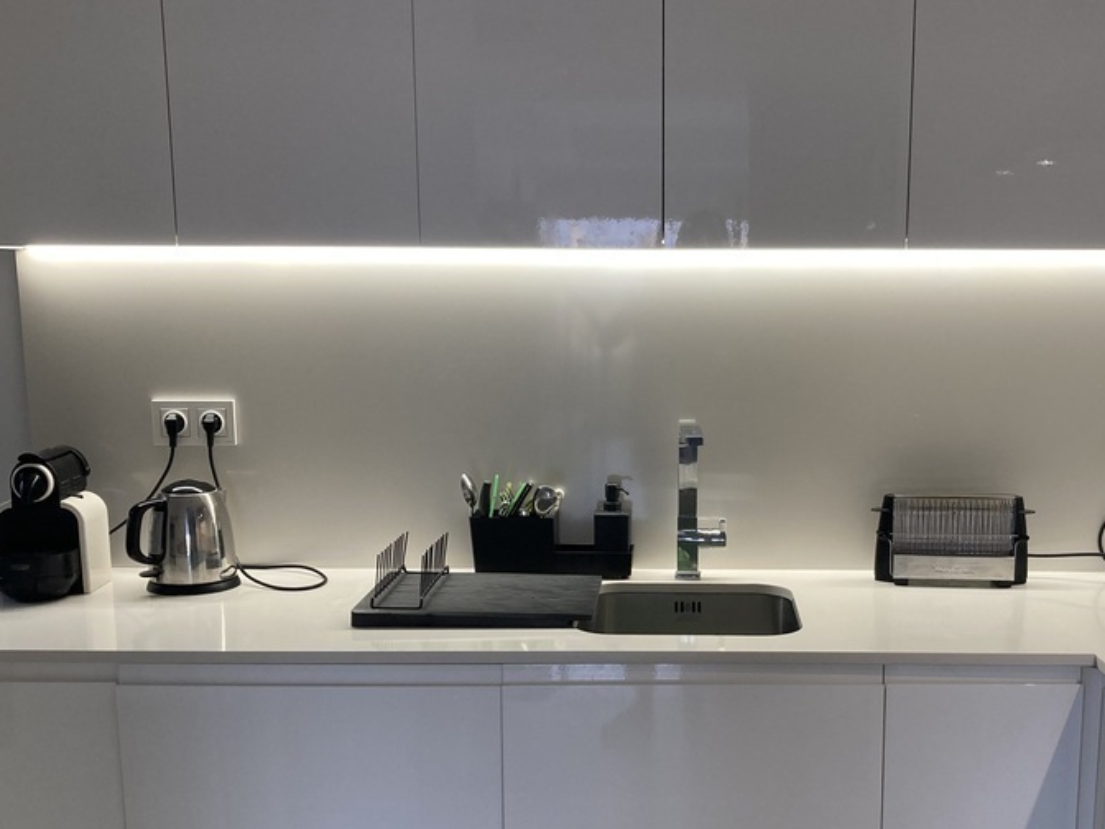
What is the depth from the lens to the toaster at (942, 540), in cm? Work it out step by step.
Opposite edges: (876, 539), (1028, 542)
Real size parallel to the image plane ≈ 28.6 cm
Size in pixels = sqrt((1028 - 876)^2 + (542 - 539)^2) = 152 px
Focal length ≈ 1360 px
Depth = focal length * real size / size in pixels = 1360 * 28.6 / 152 = 255.9 cm
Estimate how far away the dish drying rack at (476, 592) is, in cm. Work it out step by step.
Opposite edges: (360, 598), (598, 598)
Real size parallel to the image plane ≈ 41.1 cm
Size in pixels = 598 - 360 = 238 px
Depth = focal length * real size / size in pixels = 1360 * 41.1 / 238 = 234.9 cm
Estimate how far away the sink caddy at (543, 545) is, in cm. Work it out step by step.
Opposite edges: (471, 549), (632, 546)
Real size parallel to the image plane ≈ 30.9 cm
Size in pixels = sqrt((632 - 471)^2 + (549 - 546)^2) = 161 px
Depth = focal length * real size / size in pixels = 1360 * 30.9 / 161 = 261.0 cm
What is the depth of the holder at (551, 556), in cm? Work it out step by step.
Opposite edges: (471, 545), (632, 546)
Real size parallel to the image plane ≈ 31.0 cm
Size in pixels = sqrt((632 - 471)^2 + (546 - 545)^2) = 161 px
Depth = focal length * real size / size in pixels = 1360 * 31.0 / 161 = 261.9 cm
